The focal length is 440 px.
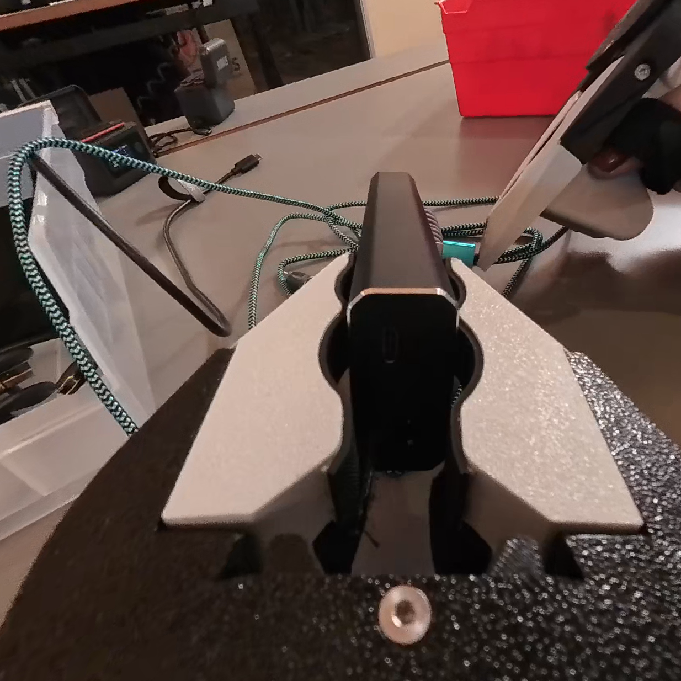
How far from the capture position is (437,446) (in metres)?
0.112

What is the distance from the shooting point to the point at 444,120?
0.434 meters

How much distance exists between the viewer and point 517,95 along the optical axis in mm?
376

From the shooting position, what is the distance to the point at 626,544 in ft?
0.190

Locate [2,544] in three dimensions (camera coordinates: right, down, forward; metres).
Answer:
(-0.124, 0.075, 0.196)

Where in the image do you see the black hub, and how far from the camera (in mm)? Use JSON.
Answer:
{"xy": [395, 270], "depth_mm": 103}

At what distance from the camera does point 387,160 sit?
386mm

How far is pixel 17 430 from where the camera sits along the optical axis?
162mm

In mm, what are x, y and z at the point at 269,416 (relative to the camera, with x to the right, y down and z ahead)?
(-11, 13, 82)

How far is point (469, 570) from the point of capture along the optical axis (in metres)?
0.137

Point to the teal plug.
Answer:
(456,251)

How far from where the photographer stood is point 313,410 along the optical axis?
82mm
